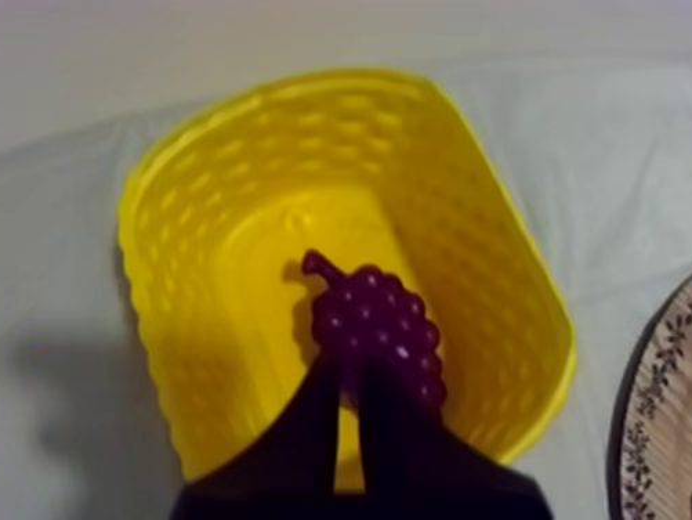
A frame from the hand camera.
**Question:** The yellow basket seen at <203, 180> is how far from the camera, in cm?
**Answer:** about 31 cm

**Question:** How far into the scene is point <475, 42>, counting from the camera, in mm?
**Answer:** about 420 mm

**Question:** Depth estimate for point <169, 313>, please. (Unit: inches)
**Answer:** about 11 in

